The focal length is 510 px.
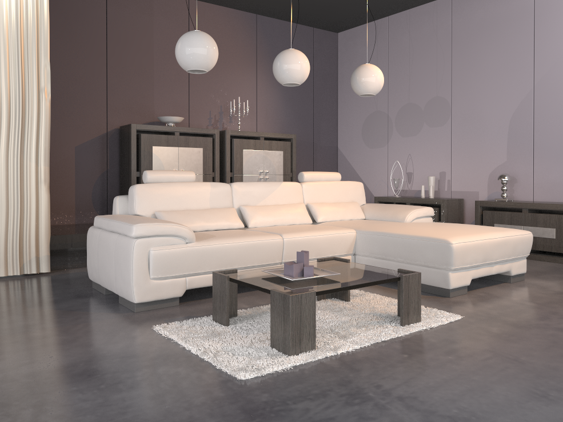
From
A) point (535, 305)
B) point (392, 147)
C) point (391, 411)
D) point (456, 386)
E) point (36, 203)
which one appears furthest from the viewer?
point (392, 147)

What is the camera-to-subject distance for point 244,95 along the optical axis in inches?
261

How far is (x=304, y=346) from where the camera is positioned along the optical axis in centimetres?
231

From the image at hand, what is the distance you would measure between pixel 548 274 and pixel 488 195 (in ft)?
5.52

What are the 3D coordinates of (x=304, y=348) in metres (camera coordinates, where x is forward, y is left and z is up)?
(2.31, -0.10, -0.62)

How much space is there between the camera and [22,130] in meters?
4.05

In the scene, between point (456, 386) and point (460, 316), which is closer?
point (456, 386)

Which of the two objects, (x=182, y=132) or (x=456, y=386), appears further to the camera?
(x=182, y=132)

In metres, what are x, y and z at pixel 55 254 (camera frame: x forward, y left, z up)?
(4.41, 1.96, -0.38)

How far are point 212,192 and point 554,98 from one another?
363 cm

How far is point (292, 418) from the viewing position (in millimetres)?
1722

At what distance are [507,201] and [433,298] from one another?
90.0 inches

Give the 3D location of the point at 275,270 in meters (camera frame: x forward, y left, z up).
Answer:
(2.80, 0.03, -0.32)

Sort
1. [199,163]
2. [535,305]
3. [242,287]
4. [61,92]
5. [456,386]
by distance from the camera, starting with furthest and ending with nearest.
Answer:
[199,163]
[61,92]
[242,287]
[535,305]
[456,386]

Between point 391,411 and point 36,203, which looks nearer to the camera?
point 391,411

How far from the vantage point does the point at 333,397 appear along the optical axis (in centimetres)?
188

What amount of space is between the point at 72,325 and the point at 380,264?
2.17 meters

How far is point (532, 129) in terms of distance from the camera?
527cm

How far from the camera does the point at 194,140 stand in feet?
19.0

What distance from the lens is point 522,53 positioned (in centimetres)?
530

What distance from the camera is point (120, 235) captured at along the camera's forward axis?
318 centimetres

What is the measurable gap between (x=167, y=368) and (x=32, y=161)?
8.88ft

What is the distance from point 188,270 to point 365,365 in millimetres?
1392
